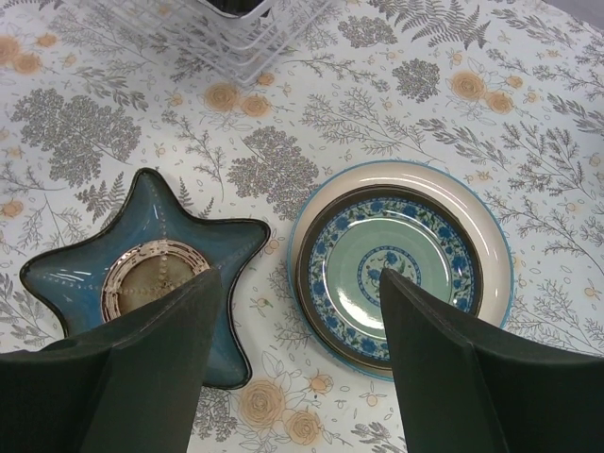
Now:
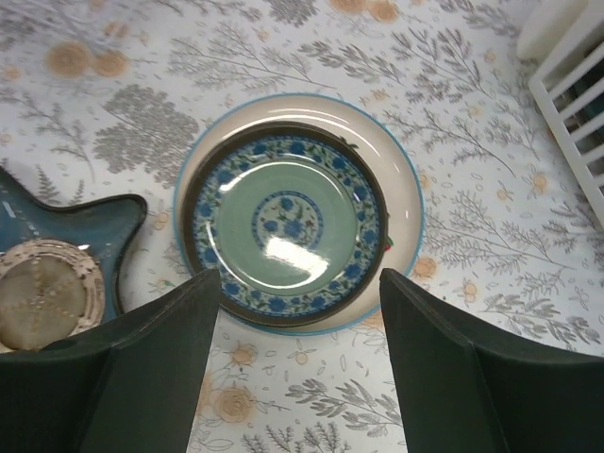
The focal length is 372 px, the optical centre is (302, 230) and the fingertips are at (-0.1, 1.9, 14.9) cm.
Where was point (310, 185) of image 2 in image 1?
[415, 246]
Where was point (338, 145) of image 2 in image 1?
[447, 217]
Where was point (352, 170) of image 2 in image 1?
[456, 241]
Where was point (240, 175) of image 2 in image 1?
[355, 224]
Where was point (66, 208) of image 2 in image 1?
[201, 219]
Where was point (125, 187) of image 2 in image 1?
[247, 211]
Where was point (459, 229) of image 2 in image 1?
[541, 315]
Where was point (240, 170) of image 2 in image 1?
[356, 220]
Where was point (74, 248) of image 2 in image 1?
[197, 254]
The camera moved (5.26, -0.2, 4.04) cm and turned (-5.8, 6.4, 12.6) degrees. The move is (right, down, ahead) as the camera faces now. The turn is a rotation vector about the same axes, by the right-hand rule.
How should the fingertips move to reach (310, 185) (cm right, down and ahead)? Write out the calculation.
Same point in image 1: (415, 246)
Lens distortion: small
Corrected for the turn = (415, 246) rotated by (5.8, -6.4, -12.6) degrees = (368, 189)
Disparity in x = 368 − 310 = 58 px
Pixels from centre = 368 − 302 = 66 px
Depth = (focal length × move right − pixels from centre × move ahead) ÷ disparity = (372 × 5.26 − 66 × 4.04) ÷ 58 = (1956.72 − 266.64) ÷ 58 = 1690.08 ÷ 58 = 29.1 cm
Right of the camera = (x − centre x) × depth ÷ focal length = (310 − 302) × 29.1 ÷ 372 = 0.6 cm
Down from the camera = (y − centre y) × depth ÷ focal length = (185 − 230) × 29.1 ÷ 372 = -3.5 cm
Offset = (right, down, depth) − fingertips = (0.6, -3.5, 29.1) − (-0.1, 1.9, 14.9) = (0.7, -5.4, 14.2) cm
Is that point where the fingertips would close? no
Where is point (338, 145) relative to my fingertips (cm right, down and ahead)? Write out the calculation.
Same point in image 1: (447, 217)
Lens distortion: small
Corrected for the turn = (447, 217) rotated by (5.8, -6.4, -12.6) degrees = (393, 154)
Disparity in x = 393 − 338 = 55 px
Pixels from centre = 393 − 302 = 91 px
Depth = (focal length × move right − pixels from centre × move ahead) ÷ disparity = (372 × 5.26 − 91 × 4.04) ÷ 55 = (1956.72 − 367.64) ÷ 55 = 1589.08 ÷ 55 = 28.9 cm
Right of the camera = (x − centre x) × depth ÷ focal length = (338 − 302) × 28.9 ÷ 372 = 2.8 cm
Down from the camera = (y − centre y) × depth ÷ focal length = (145 − 230) × 28.9 ÷ 372 = -6.6 cm
Offset = (right, down, depth) − fingertips = (2.8, -6.6, 28.9) − (-0.1, 1.9, 14.9) = (2.9, -8.5, 14.0) cm
Is that point where the fingertips would close? no
